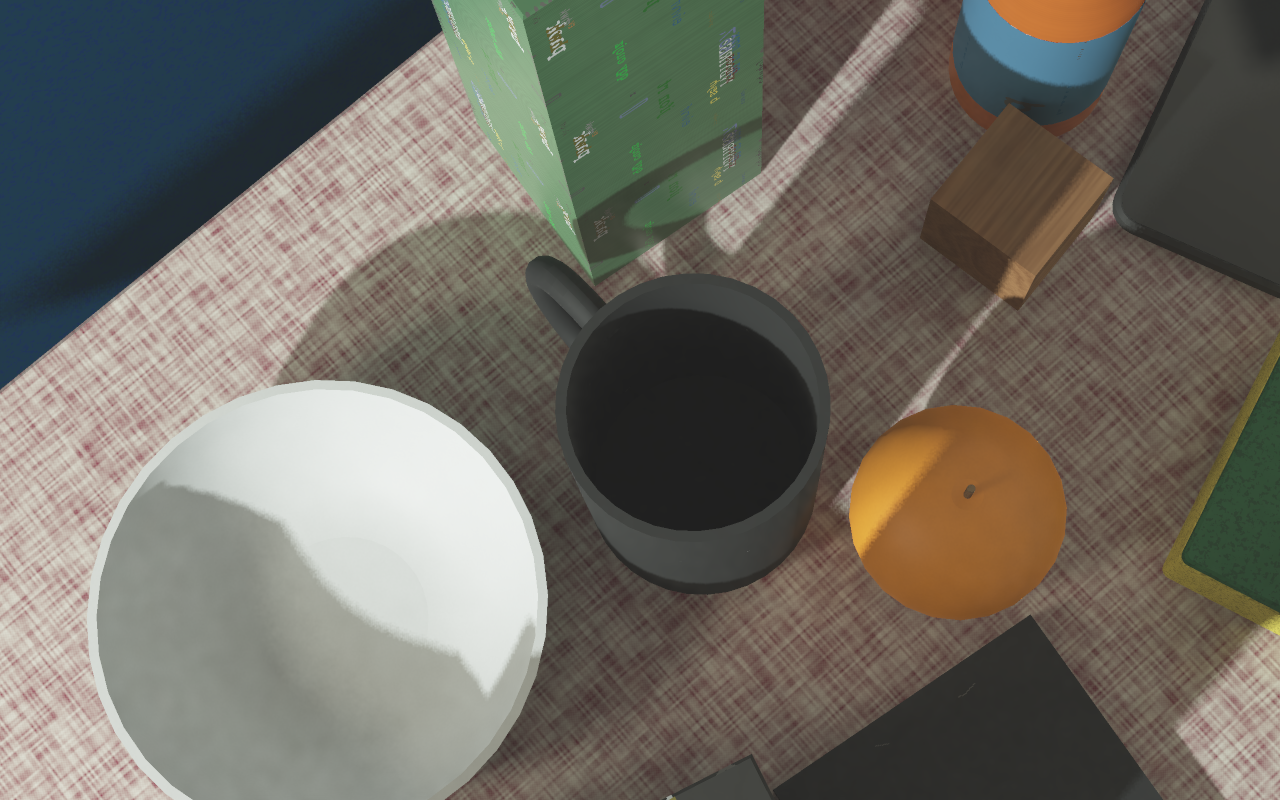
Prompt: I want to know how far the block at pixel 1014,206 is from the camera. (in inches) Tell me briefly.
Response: 24.5 in from the camera.

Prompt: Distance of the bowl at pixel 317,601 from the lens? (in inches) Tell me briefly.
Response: 25.4 in from the camera.

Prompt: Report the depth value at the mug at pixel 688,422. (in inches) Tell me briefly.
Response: Looks like 25.6 in.

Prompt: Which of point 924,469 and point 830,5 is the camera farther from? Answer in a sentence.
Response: I'd go with point 830,5.

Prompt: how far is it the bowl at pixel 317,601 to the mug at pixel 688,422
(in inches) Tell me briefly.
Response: Straight line: 5.3 in.

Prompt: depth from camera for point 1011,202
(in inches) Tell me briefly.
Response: 24.5 in, roughly.

